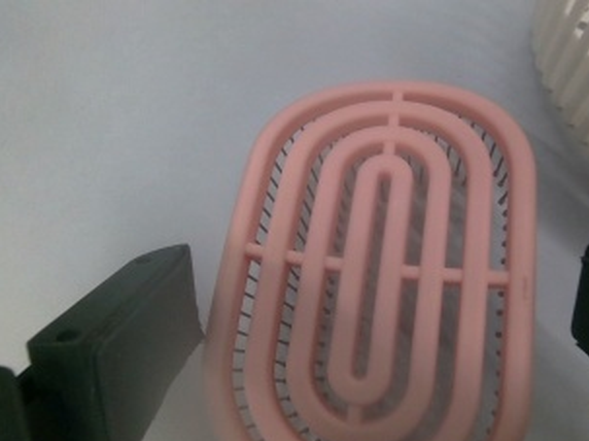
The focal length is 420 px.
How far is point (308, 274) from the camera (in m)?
0.102
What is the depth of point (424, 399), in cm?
9.2
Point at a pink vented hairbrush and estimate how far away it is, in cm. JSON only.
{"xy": [356, 329], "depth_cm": 9.8}
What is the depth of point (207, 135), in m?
0.156
